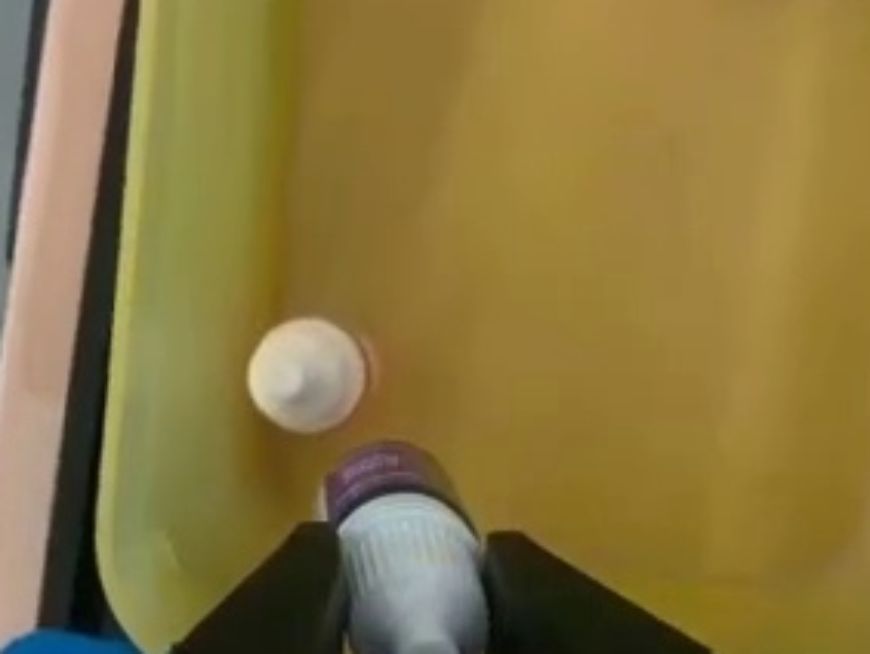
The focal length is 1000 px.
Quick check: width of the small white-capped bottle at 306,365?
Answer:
Edge to edge, the small white-capped bottle at 306,365 spans 0.017 m.
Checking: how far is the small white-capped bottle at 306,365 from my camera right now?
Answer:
The range from the camera to the small white-capped bottle at 306,365 is 0.149 m.
